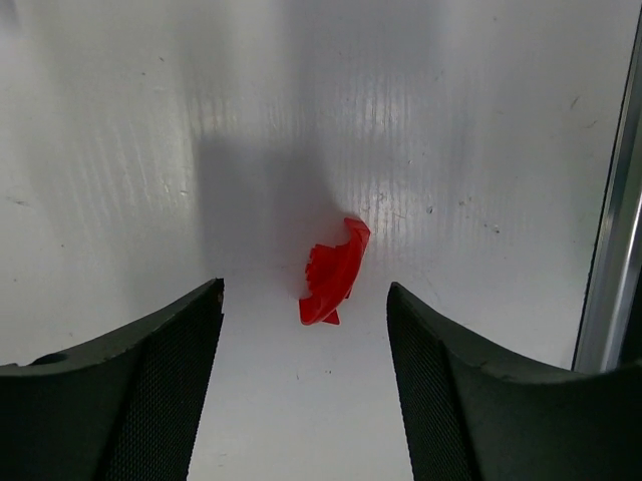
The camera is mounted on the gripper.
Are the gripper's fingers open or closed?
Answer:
Open
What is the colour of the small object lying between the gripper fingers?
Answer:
The small object is red.
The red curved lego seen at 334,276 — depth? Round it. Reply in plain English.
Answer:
The red curved lego seen at 334,276 has a depth from the camera of 7 inches.
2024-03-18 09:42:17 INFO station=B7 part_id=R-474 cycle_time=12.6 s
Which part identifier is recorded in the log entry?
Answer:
The recorded part identifier is R-474.
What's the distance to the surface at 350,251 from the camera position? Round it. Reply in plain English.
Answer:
The z-distance from the camera to the surface at 350,251 is 7 inches.
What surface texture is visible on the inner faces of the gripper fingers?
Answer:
Fine ridges
